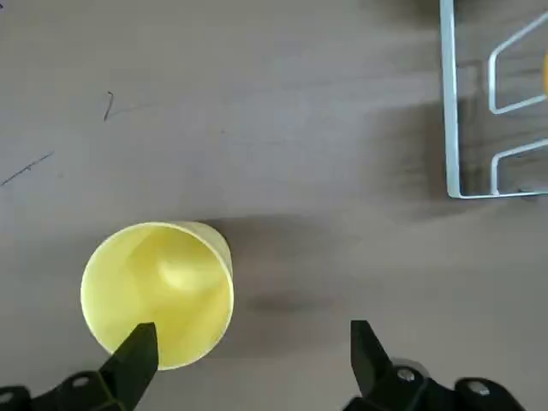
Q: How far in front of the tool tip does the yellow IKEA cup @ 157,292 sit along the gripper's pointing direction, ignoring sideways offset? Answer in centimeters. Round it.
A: 7 cm
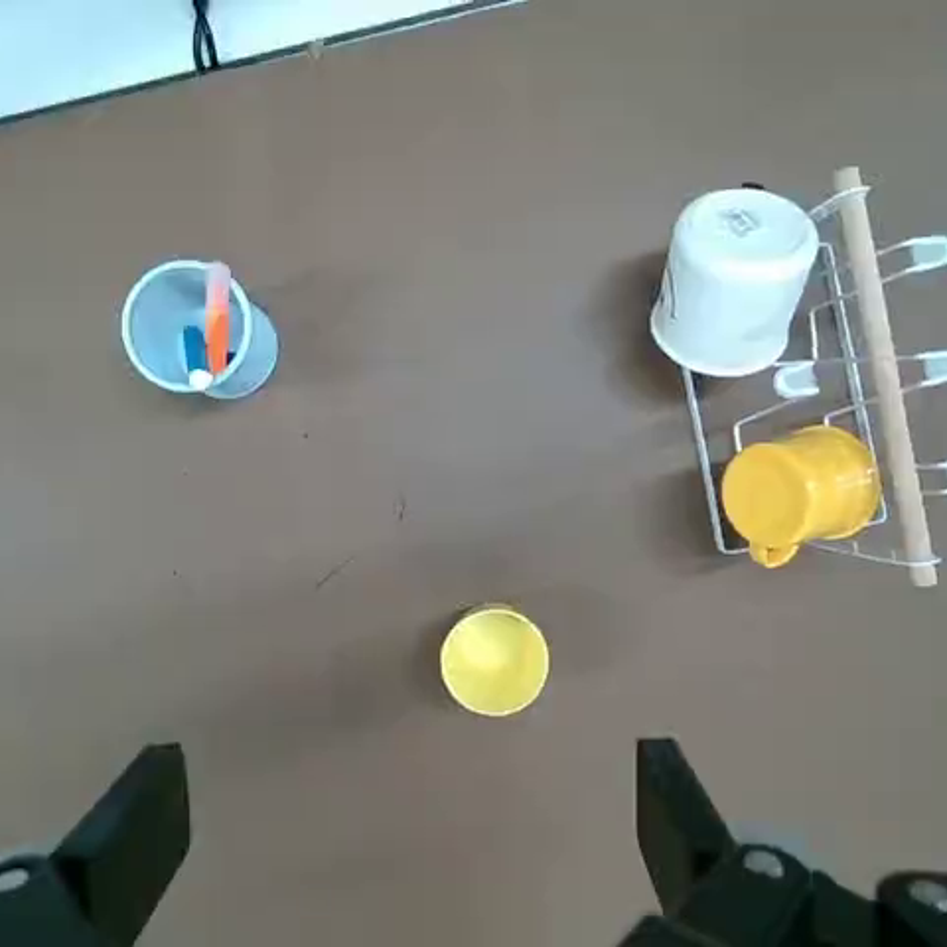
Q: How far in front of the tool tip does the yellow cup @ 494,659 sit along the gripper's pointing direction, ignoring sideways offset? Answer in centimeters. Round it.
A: 41 cm
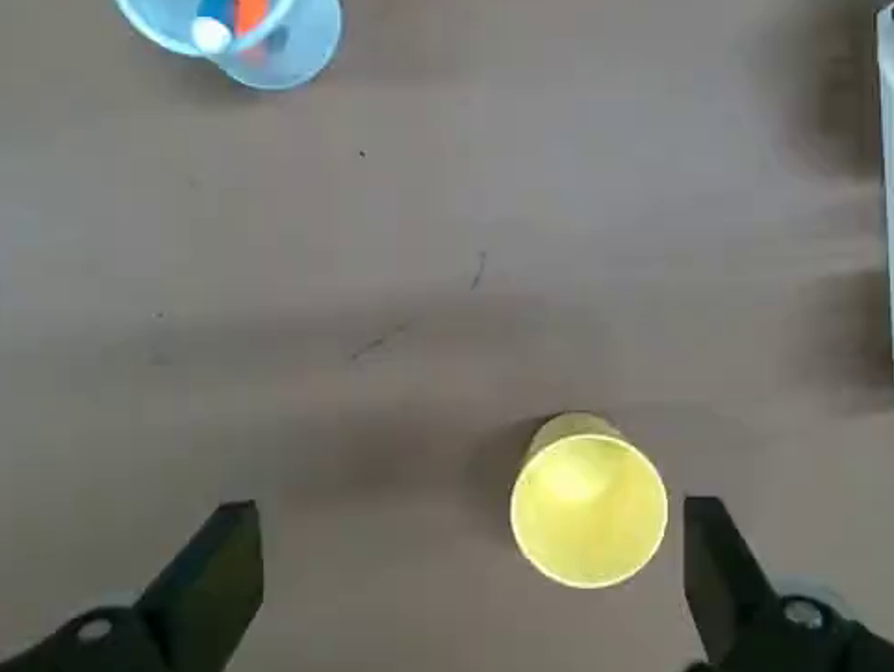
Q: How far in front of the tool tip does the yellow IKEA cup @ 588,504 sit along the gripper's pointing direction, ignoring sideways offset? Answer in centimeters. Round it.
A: 23 cm
